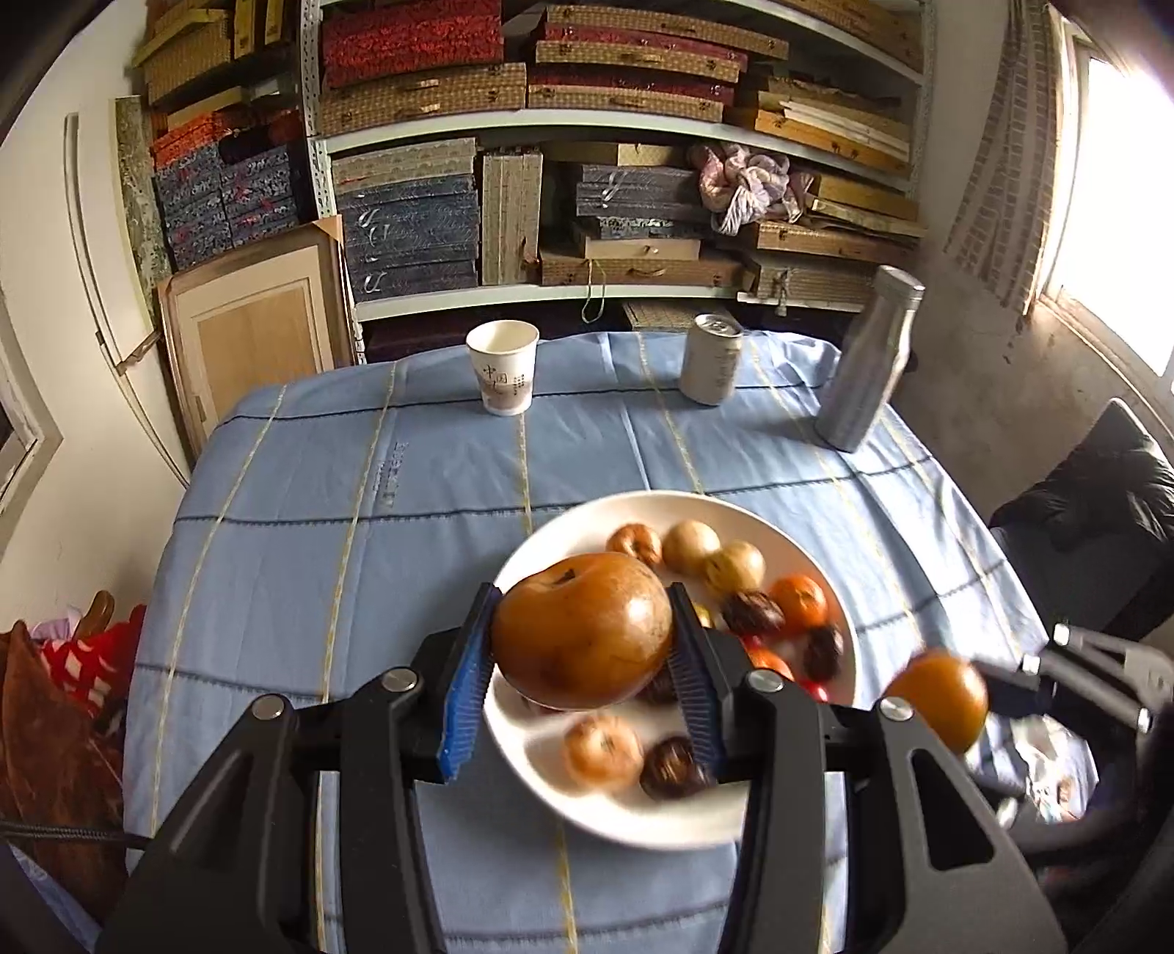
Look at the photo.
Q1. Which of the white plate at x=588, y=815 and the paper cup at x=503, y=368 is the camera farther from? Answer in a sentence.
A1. Between the white plate at x=588, y=815 and the paper cup at x=503, y=368, the one lying at greater depth is the paper cup.

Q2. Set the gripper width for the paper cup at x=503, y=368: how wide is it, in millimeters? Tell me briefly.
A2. Edge to edge, the paper cup at x=503, y=368 spans 60 millimeters.

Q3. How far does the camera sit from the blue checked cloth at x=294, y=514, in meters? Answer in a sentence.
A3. The blue checked cloth at x=294, y=514 has a depth from the camera of 0.361 meters.

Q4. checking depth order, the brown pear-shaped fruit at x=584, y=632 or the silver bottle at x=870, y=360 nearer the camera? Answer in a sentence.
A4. Looking at the brown pear-shaped fruit at x=584, y=632 and the silver bottle at x=870, y=360, the camera sits closer to the brown pear-shaped fruit.

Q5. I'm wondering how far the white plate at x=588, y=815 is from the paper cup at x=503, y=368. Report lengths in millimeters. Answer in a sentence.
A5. The paper cup at x=503, y=368 and the white plate at x=588, y=815 sit about 375 millimeters from each other.

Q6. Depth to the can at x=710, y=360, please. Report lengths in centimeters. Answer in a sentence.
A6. Along the camera's viewing axis, the can at x=710, y=360 is 45.3 centimeters out.

